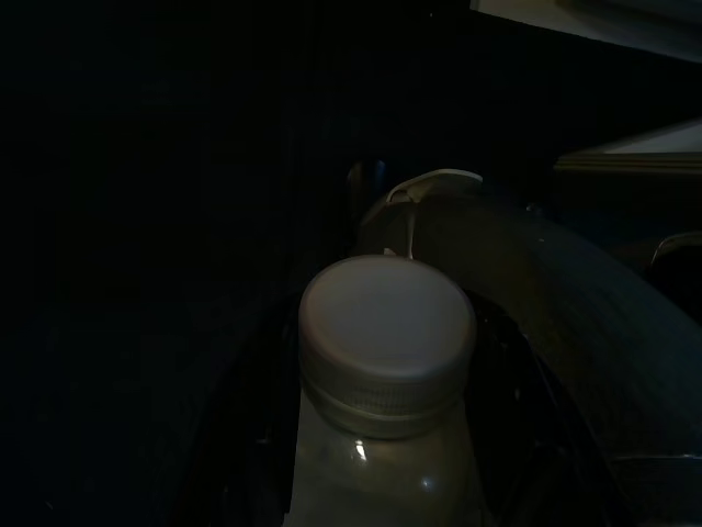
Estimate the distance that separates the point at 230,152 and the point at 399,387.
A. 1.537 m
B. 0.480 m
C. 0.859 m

B

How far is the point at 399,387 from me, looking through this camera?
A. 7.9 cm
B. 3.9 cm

A

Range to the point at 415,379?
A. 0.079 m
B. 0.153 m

A

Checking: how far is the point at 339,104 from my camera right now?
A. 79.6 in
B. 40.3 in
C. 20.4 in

C

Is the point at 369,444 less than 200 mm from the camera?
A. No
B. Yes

B

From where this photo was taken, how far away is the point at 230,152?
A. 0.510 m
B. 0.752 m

A

